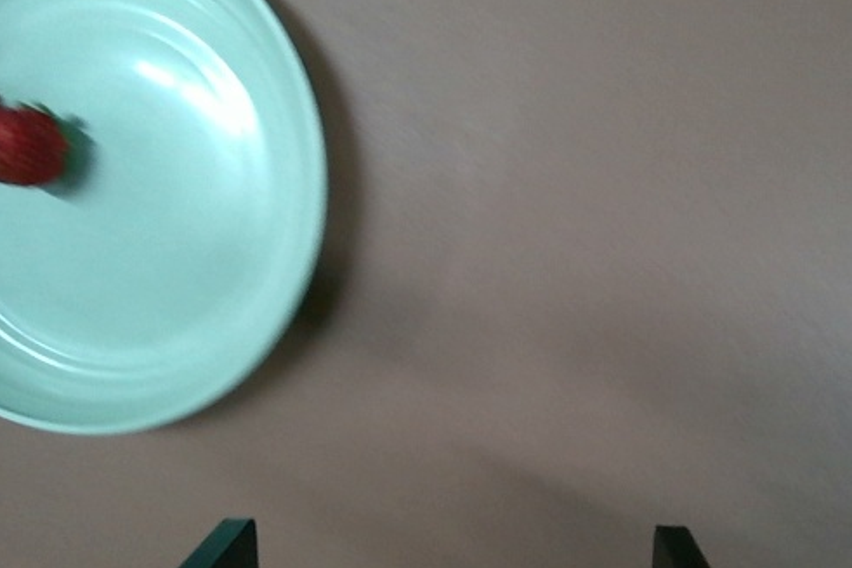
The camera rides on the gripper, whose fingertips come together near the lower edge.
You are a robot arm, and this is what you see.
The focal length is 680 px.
remaining gripper advance to the pale mint-green plate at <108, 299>:
11.2 centimetres.
required lateral move for the red strawberry at <16, 145>:
Left.
viewer distance to the red strawberry at <16, 145>:
24.5 centimetres.
EE vertical move in image to aim at the pale mint-green plate:
Up.
end effector lateral offset to the pale mint-green plate:
14.8 centimetres to the left.
